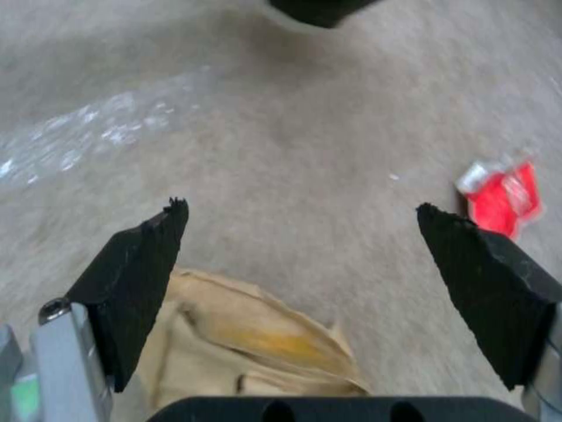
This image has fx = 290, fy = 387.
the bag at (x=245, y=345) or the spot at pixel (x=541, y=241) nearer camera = bag at (x=245, y=345)
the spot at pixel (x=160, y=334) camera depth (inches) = 7.5
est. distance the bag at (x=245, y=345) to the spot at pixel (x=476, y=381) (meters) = 0.260
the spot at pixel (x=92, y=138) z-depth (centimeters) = 26.8
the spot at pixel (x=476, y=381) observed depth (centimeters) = 29.8
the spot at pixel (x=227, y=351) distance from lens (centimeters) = 18.8
